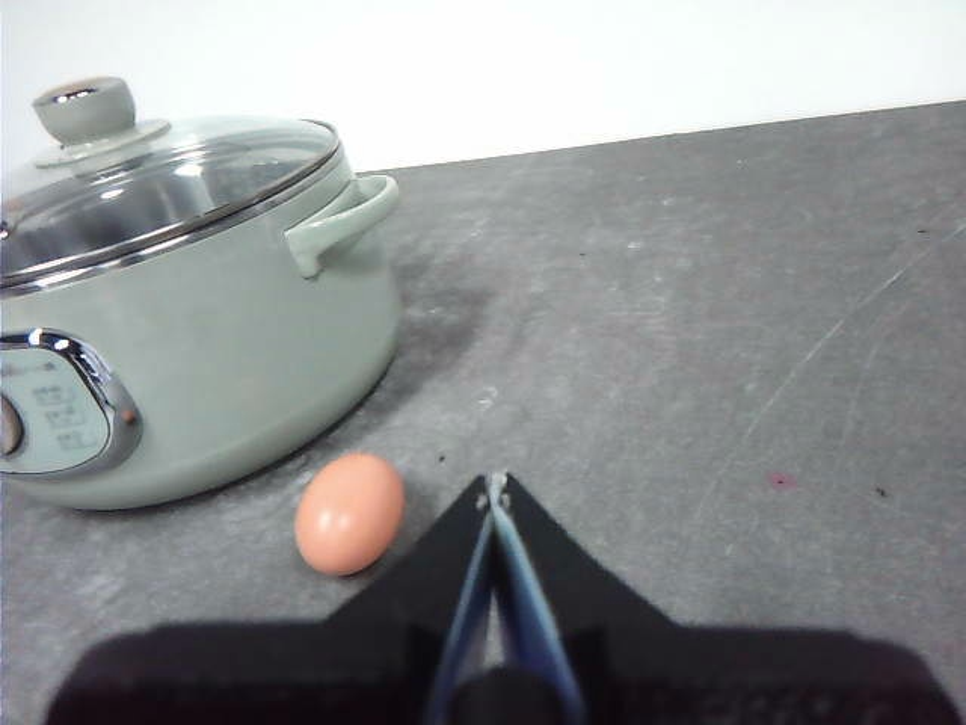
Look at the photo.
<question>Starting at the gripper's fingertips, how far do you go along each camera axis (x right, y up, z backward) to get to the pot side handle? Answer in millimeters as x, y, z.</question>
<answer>(-78, 85, -182)</answer>
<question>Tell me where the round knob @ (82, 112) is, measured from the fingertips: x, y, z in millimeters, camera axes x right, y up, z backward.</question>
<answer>(-201, 147, -199)</answer>
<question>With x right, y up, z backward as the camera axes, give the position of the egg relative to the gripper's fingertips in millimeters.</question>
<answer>(-59, -34, -146)</answer>
